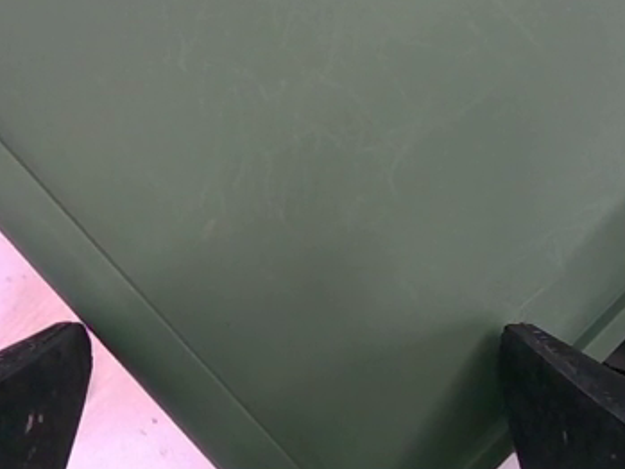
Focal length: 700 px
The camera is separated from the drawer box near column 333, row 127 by 146 millimetres.
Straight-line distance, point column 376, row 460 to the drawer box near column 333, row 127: 69 millimetres.
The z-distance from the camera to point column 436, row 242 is 148 millimetres.
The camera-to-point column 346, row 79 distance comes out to 147 millimetres.
